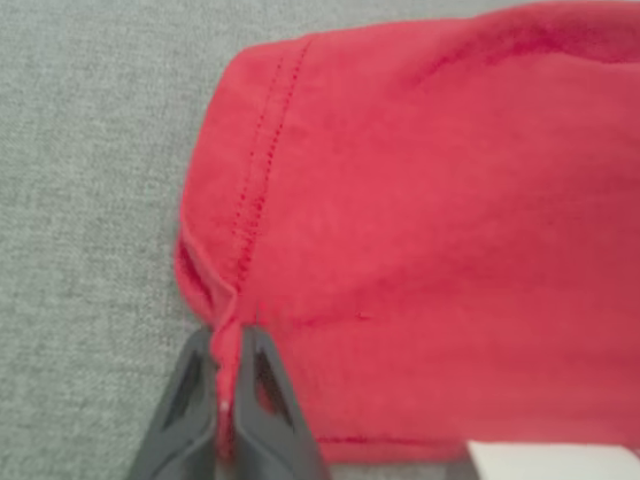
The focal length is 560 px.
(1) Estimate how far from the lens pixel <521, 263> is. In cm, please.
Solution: Pixel <521, 263> sits about 12.7 centimeters away.
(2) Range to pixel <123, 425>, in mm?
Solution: The camera is 86 millimeters from pixel <123, 425>.
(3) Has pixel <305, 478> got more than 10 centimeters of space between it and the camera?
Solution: no
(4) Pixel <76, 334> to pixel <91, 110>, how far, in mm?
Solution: The distance is about 71 millimeters.
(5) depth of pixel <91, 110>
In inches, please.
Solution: Pixel <91, 110> sits about 5.6 inches away.
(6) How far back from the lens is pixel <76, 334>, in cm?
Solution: I'd say 9.6 centimeters.
